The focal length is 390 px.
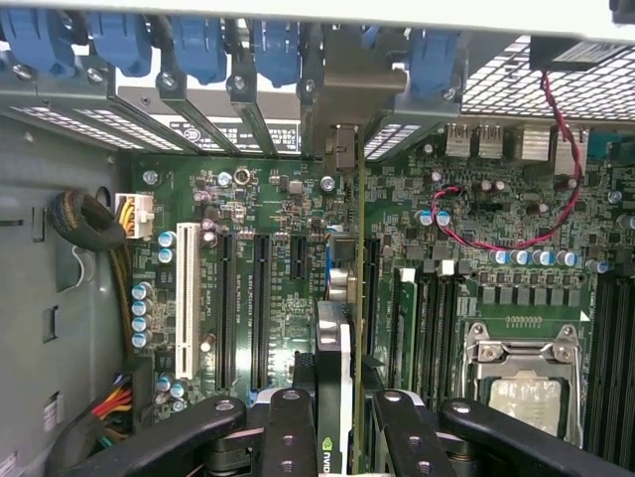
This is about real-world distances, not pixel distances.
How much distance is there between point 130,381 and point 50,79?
0.154 m

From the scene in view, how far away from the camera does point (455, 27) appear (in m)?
0.073

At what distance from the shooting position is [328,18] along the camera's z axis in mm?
72

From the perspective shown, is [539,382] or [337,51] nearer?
[337,51]

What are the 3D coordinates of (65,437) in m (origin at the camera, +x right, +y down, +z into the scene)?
(-0.109, 0.084, 0.167)

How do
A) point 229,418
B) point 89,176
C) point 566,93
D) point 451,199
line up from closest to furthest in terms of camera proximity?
point 229,418 → point 566,93 → point 89,176 → point 451,199

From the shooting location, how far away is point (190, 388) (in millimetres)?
227

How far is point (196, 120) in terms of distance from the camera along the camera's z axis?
0.462 feet

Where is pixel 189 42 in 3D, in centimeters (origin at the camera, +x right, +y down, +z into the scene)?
(-3.2, -5.0, 9.7)

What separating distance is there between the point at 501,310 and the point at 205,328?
0.572 ft

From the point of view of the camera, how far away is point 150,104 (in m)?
0.125

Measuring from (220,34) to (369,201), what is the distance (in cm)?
13.9

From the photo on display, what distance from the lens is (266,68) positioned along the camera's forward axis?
0.104m

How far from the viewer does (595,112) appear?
0.179m

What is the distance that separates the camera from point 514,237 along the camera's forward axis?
0.229 metres

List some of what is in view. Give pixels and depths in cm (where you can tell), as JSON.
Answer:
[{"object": "motherboard", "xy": [248, 218], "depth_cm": 22.3}, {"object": "gpu", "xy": [335, 337]}]

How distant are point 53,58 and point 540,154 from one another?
0.681 feet

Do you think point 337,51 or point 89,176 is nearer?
point 337,51
